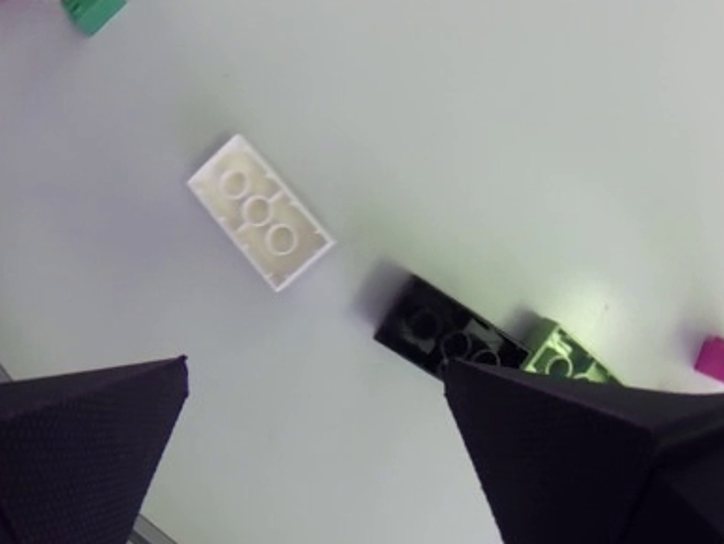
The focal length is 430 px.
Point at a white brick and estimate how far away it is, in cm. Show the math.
Location: (260, 211)
Edges: (209, 156), (306, 268)
Span in the image = sqrt((306 - 209)^2 + (268 - 156)^2) = 148 px
True span: about 7.2 cm
Depth = focal length * true span / span in the image = 430 * 7.2 / 148 = 20.9 cm
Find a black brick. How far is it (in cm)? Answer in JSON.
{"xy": [452, 334], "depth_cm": 17.0}
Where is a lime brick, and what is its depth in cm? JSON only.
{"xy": [563, 351], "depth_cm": 16.5}
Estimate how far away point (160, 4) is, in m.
0.203
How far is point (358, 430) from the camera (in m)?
0.198
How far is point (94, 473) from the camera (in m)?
0.065
